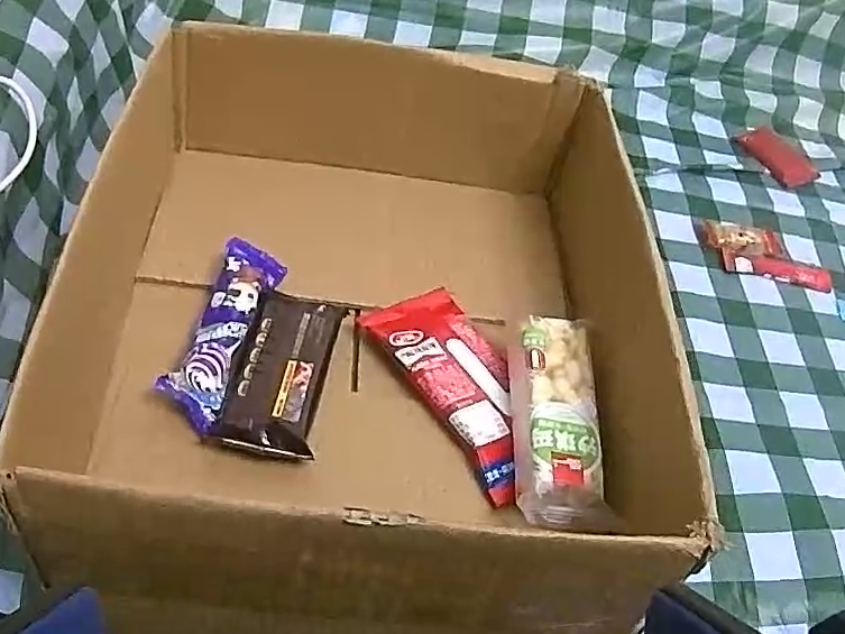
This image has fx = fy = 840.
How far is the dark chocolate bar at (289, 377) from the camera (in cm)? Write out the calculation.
Actual size: about 5.0 cm
Edges: (231, 359), (324, 388)
Size in pixels = sqrt((324 - 231)^2 + (388 - 359)^2) = 97 px
Distance from the camera = focal length * actual size / size in pixels = 840 * 5.0 / 97 = 43.3 cm
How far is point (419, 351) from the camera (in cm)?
44.5
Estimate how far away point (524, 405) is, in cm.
40.7
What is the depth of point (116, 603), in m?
0.336
